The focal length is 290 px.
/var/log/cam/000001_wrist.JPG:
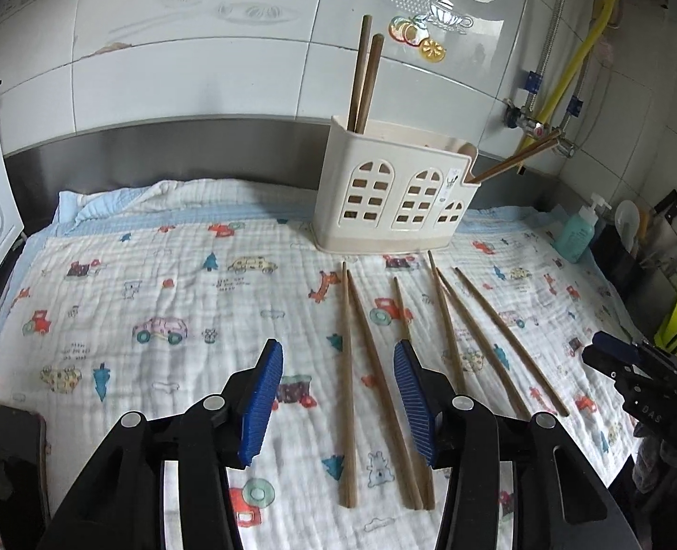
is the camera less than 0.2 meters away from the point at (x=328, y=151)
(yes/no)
no

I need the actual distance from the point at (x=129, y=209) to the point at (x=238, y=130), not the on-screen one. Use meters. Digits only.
0.175

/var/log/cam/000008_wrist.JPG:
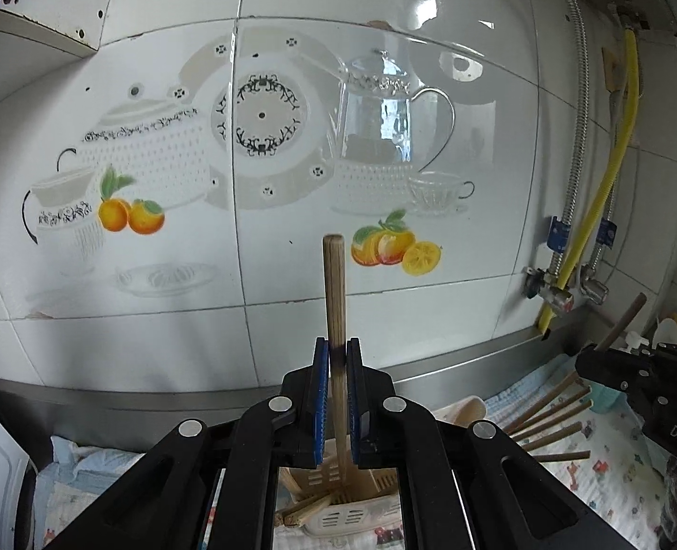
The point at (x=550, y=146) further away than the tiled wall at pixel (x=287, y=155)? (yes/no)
yes

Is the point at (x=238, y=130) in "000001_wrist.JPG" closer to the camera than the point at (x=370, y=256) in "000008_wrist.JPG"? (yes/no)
no

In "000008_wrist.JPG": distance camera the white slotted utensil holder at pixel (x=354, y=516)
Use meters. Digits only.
0.186

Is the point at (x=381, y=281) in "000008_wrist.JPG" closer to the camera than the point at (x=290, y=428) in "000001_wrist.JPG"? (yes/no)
no

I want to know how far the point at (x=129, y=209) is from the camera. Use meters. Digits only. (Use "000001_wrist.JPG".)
0.303

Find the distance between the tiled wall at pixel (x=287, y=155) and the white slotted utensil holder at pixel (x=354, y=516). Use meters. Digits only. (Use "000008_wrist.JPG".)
0.304

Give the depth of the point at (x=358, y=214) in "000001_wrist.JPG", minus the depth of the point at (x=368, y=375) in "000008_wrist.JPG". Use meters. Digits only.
0.206

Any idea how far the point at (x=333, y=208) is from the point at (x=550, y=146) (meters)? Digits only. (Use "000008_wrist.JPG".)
0.296

